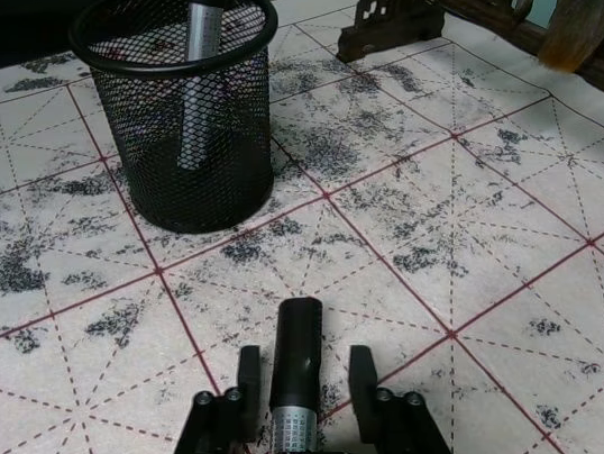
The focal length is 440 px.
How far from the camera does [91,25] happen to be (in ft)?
0.639

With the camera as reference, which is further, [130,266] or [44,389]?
[130,266]

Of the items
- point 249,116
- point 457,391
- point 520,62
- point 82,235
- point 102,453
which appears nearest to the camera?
point 102,453

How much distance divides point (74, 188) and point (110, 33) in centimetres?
9.5

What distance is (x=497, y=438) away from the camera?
0.569 feet

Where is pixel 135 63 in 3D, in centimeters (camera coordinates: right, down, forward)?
(-6.3, -6.2, 16.3)

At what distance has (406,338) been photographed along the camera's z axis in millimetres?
200

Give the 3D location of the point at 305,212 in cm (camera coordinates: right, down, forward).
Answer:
(0.2, -0.8, 24.8)

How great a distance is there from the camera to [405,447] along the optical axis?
0.121 metres

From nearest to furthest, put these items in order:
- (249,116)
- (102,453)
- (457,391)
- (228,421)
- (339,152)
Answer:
(228,421) < (102,453) < (457,391) < (249,116) < (339,152)

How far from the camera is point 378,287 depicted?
218 mm

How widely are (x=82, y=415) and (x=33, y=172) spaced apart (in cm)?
16.2

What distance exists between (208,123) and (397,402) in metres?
0.132

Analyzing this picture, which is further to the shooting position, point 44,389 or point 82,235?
point 82,235

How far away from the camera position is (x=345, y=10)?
42.3 centimetres

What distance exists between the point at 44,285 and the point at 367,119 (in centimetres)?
22.3

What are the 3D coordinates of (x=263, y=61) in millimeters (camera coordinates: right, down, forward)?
(-17, -73, 194)

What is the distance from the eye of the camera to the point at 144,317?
0.202 metres

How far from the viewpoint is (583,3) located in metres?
0.215

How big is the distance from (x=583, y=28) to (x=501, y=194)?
0.092 meters

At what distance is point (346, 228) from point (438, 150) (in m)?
0.093

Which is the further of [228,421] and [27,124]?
[27,124]

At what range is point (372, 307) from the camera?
0.689 ft
